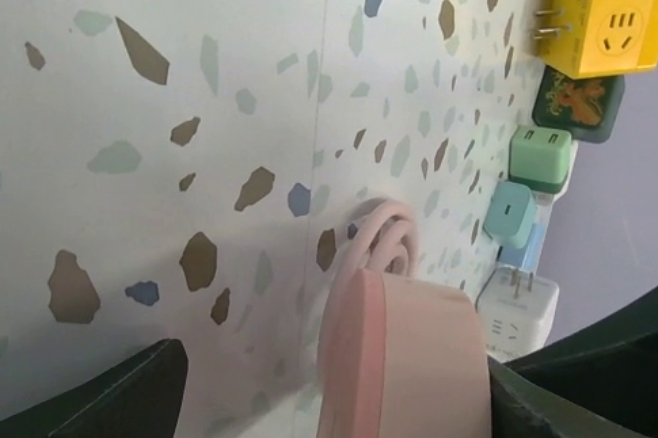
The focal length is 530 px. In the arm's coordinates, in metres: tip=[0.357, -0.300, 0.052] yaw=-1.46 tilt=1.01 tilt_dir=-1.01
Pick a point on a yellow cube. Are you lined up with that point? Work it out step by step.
Yellow cube: pixel (611, 15)
Where the gripper would land if lowered straight down: (209, 305)
Offset right in the image ≈ 0.305 m
Offset up in the image ≈ 0.082 m
Image right, in the arm's axes = (cos(yaw), sin(yaw)) = (cos(-1.46), sin(-1.46)) = (0.111, -0.994)
Image up, in the arm's axes = (-sin(yaw), cos(yaw)) = (0.994, 0.111)
Move = offset right · image right + offset up · image up = 0.305 · (0.111, -0.994) + 0.082 · (0.994, 0.111) = (0.115, -0.294) m
Goal = tip + move = (0.357, -0.300) + (0.115, -0.294) = (0.472, -0.594) m
Distance to move = √(0.115² + (-0.294)²) = 0.316 m
Lined up (within 0.02 m)? 0.316 ≥ 0.02, so no
